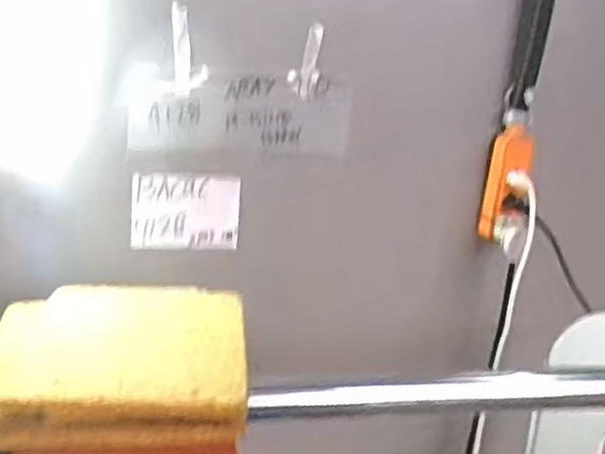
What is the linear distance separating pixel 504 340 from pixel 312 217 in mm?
351

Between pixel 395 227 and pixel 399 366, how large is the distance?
0.737 feet

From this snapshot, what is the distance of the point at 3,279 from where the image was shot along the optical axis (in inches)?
39.83

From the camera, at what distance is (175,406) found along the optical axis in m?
0.518

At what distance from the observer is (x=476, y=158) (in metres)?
1.140

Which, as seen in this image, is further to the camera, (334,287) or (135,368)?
(334,287)

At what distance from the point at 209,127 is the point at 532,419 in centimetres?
67.1

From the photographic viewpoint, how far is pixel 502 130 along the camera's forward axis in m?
1.128

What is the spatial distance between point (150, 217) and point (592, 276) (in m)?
1.190

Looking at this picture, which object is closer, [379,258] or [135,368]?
[135,368]

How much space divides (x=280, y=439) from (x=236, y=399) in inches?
23.75

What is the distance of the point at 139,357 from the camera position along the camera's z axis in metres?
0.582

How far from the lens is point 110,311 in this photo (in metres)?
0.681

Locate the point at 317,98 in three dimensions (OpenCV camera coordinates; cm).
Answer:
(2.2, -18.5, 105.7)

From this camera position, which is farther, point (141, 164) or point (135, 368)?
point (141, 164)

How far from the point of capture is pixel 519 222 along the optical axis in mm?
1104

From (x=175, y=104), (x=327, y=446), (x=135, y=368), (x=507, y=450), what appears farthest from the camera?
(x=507, y=450)

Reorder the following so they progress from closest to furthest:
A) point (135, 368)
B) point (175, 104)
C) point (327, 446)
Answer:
1. point (135, 368)
2. point (175, 104)
3. point (327, 446)

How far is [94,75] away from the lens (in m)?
0.975

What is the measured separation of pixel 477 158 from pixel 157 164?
489 mm

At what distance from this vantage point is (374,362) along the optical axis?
118.0cm

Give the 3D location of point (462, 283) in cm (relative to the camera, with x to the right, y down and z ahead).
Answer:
(25.1, 8.9, 115.2)

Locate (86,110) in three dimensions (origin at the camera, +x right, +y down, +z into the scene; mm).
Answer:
(-292, -158, 986)
